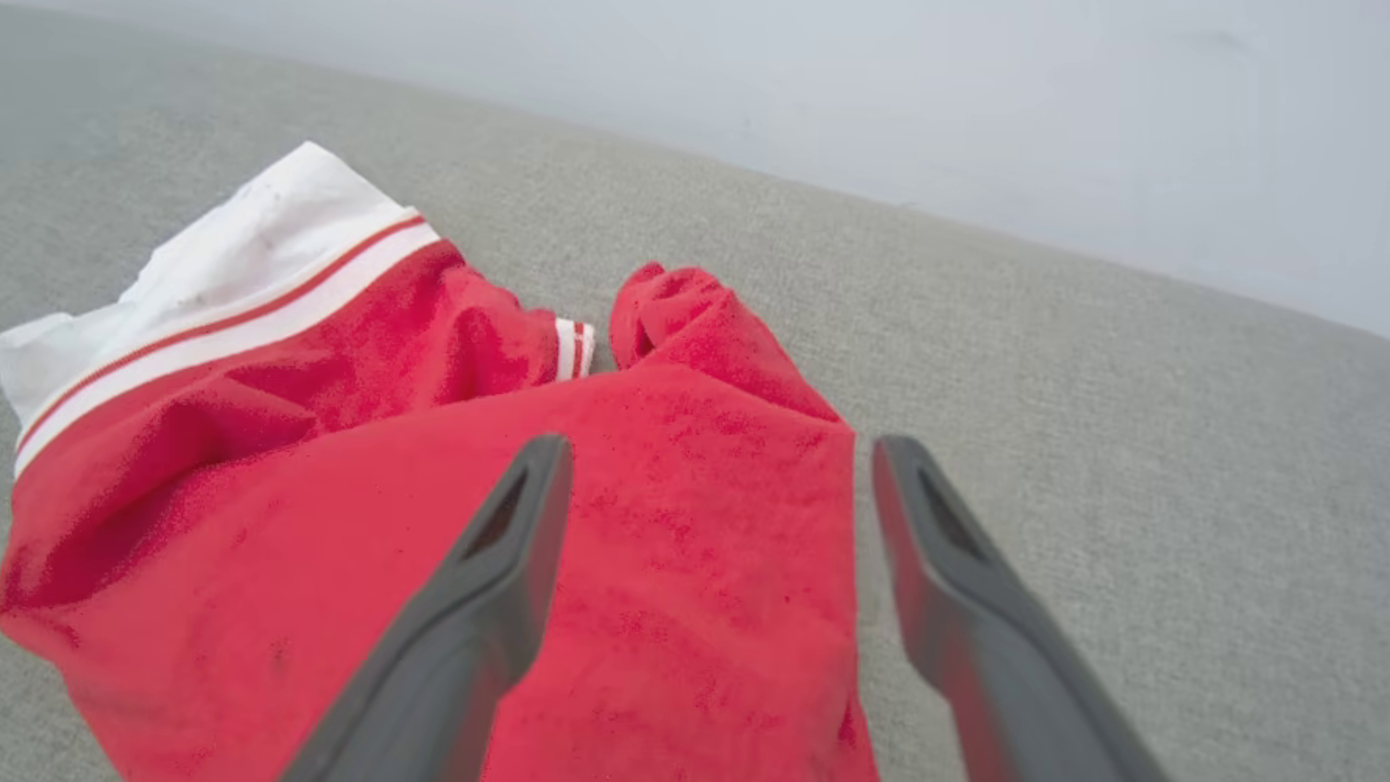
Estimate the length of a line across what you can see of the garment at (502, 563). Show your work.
Actual size ≈ 21.4 cm
Endpoints: (3, 563), (852, 563)
Size in the image = 852 − 3 = 849 px
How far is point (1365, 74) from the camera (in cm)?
41.6
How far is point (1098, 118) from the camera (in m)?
0.48
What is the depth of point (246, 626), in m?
0.17
